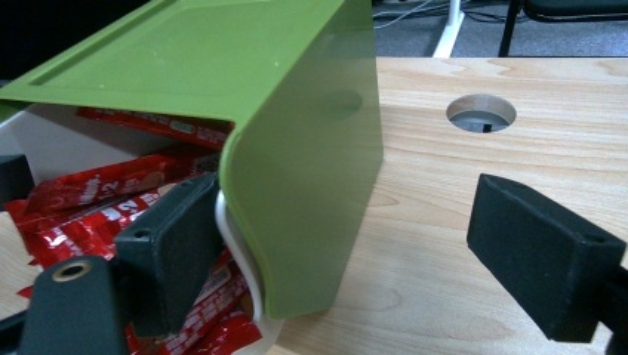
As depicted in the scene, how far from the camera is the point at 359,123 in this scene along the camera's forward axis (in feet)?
0.599

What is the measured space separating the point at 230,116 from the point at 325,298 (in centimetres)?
11.5

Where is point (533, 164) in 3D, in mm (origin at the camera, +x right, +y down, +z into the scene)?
(146, -9, 210)

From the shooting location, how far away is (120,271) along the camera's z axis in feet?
0.213

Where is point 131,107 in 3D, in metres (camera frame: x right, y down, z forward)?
(-0.062, -0.024, 0.109)

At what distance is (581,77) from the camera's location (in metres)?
0.257

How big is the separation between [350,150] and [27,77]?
15.8 centimetres

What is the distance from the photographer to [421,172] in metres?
0.226

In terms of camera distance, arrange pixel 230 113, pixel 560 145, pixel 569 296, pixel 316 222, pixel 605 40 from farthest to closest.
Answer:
1. pixel 605 40
2. pixel 560 145
3. pixel 316 222
4. pixel 230 113
5. pixel 569 296

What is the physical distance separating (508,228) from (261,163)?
7.2 centimetres

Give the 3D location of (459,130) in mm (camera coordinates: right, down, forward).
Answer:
(113, -36, 246)

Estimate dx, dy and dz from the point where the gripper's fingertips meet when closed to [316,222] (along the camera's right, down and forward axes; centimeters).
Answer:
(-0.7, 1.2, 3.5)

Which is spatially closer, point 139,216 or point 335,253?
point 139,216

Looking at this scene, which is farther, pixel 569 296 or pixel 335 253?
pixel 335 253

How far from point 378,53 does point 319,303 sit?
160.6cm

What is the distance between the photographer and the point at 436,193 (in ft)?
0.693

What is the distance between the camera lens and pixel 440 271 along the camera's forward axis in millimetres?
176

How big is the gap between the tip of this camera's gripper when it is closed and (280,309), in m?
0.052

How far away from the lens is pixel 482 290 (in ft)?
0.539

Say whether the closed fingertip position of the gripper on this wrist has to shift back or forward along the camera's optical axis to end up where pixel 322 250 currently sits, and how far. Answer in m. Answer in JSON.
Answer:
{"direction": "forward", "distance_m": 0.045}

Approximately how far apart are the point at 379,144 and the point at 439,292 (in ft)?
0.343

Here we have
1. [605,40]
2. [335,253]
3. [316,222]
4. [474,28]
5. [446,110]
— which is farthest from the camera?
[474,28]

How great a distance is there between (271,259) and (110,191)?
9.2 centimetres

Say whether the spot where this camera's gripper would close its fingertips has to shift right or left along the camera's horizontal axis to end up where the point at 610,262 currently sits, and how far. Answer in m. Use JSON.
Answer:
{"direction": "right", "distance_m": 0.049}

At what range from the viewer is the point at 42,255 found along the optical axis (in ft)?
0.444

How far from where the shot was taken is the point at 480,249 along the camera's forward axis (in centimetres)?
9.5

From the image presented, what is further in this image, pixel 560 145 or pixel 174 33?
pixel 560 145
